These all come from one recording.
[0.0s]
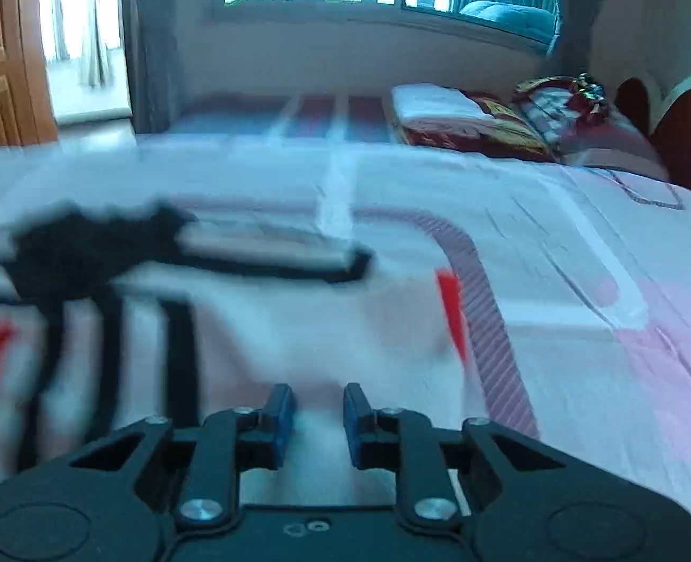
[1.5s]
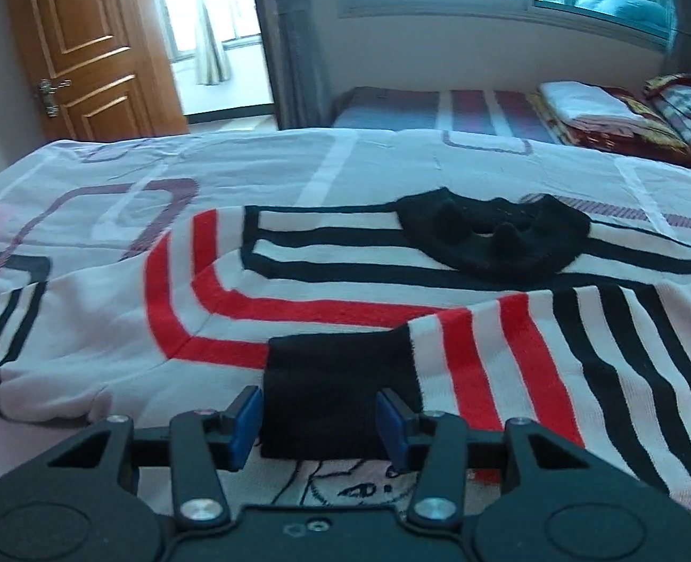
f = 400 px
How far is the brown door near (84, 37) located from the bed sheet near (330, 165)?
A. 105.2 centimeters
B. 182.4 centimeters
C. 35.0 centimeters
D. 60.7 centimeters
B

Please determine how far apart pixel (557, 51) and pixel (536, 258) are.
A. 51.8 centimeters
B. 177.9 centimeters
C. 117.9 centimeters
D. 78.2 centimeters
B

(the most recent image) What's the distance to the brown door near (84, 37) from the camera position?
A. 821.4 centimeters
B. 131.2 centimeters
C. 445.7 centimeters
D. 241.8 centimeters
B

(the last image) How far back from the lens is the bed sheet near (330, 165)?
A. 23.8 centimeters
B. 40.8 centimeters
B

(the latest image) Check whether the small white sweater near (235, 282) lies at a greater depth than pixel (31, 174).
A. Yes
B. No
B

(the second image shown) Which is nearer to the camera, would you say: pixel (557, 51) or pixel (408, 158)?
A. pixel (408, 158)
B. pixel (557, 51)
A

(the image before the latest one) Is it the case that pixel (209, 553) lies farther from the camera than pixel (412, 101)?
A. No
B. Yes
A

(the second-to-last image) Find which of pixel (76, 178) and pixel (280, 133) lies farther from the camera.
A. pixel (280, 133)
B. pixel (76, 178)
A

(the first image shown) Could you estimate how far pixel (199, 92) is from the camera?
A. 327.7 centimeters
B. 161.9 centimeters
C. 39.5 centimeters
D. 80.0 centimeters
B

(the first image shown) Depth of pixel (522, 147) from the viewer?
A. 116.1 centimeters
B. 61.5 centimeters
A

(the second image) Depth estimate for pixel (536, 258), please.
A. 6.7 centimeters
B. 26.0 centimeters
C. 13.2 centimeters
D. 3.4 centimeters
B

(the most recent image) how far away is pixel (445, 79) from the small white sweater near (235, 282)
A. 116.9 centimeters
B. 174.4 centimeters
B

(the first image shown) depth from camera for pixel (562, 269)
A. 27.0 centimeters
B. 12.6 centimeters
A

